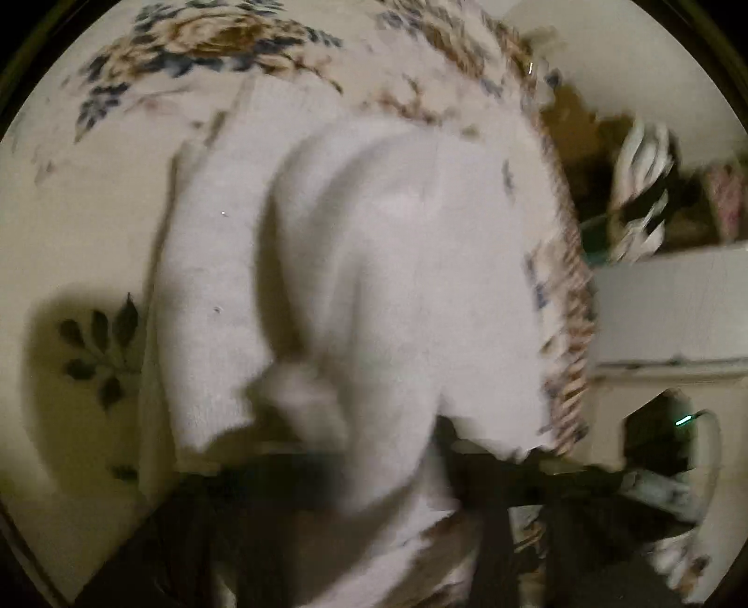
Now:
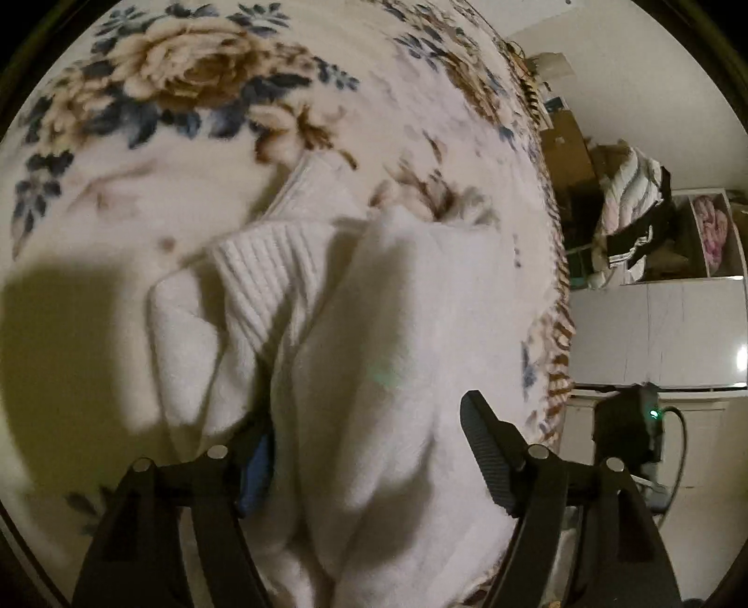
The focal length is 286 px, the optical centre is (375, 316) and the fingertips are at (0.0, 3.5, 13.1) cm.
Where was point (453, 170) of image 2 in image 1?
[432, 102]
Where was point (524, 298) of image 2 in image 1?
[524, 220]
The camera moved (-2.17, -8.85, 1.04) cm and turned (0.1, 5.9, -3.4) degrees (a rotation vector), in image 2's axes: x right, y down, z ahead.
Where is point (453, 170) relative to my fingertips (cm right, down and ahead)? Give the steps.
Same point in image 1: (432, 102)
Lens distortion: too large to triangulate
Depth ≈ 23.0 cm
Right of the camera ≈ 7.1 cm
Down from the camera ≈ -13.4 cm
From the fingertips = (right, down, depth) - fingertips = (7.1, -13.4, 23.0) - (0.0, 3.5, 13.1) = (7.1, -16.9, 9.9) cm
Would closing now pinch that exact spot? no
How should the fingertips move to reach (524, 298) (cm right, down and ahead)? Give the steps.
Same point in image 1: (524, 220)
Lens distortion: too large to triangulate
Depth ≈ 30.3 cm
Right of the camera ≈ 17.5 cm
Down from the camera ≈ -2.1 cm
From the fingertips = (right, down, depth) - fingertips = (17.5, -2.1, 30.3) - (0.0, 3.5, 13.1) = (17.5, -5.6, 17.2) cm
Would closing now pinch that exact spot? no
